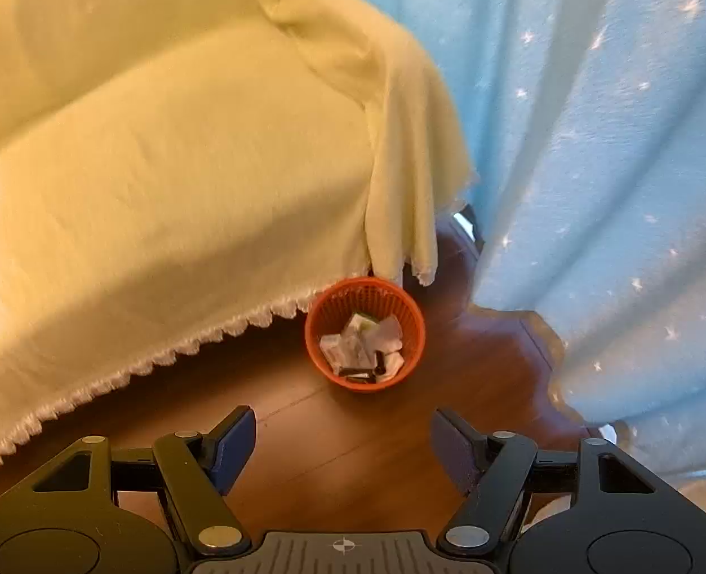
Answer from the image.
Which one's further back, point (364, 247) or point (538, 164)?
Point (364, 247)
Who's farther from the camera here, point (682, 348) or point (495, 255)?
Point (495, 255)
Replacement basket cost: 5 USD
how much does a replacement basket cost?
A replacement basket costs 5 USD.
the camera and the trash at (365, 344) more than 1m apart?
No
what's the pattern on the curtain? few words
small white stars
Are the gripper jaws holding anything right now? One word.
No
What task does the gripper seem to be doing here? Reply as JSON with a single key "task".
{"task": "reaching for the small waste basket on the floor"}
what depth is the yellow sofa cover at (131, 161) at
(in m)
0.609m
